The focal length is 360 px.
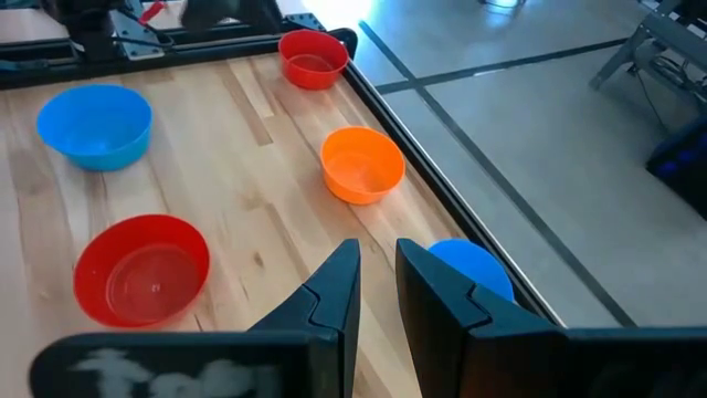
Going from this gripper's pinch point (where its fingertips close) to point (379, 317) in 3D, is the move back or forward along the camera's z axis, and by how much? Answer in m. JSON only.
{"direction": "forward", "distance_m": 0.313}

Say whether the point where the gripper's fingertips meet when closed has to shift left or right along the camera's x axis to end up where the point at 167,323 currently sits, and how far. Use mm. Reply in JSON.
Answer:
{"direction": "left", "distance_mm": 194}

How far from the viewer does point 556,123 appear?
2266 mm

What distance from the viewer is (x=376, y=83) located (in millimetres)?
2070

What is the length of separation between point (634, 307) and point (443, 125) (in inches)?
49.01

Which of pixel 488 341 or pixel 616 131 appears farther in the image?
pixel 616 131

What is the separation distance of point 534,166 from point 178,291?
201.3 centimetres

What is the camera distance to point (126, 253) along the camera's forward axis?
388 millimetres

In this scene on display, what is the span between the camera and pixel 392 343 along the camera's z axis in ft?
1.340

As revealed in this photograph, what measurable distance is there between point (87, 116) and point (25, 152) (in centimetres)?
8.0

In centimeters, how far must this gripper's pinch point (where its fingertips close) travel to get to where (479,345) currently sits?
5.2

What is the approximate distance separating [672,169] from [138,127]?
9.003 ft

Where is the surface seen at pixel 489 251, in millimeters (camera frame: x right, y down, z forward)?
(187, 74, 488)

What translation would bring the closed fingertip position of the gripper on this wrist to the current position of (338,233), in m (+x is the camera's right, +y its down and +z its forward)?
(-0.029, 0.030, 0.364)

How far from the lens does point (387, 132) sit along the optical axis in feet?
1.974

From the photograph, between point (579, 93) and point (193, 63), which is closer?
point (193, 63)

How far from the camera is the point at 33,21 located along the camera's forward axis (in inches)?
22.11

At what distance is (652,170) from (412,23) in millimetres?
1828

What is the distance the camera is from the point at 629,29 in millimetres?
3404

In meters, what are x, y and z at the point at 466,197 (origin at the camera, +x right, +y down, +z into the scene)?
(0.552, 0.002, 1.741)

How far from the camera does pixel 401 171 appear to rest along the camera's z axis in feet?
1.630

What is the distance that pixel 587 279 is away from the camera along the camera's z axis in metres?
1.638

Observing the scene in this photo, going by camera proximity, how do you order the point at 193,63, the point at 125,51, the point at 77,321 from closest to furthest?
1. the point at 77,321
2. the point at 125,51
3. the point at 193,63

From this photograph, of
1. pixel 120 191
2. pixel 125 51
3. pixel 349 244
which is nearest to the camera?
pixel 349 244

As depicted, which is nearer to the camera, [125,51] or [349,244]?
[349,244]

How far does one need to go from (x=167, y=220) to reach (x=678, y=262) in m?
2.390

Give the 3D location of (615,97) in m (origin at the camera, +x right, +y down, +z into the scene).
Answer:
(1.934, -0.727, 2.615)
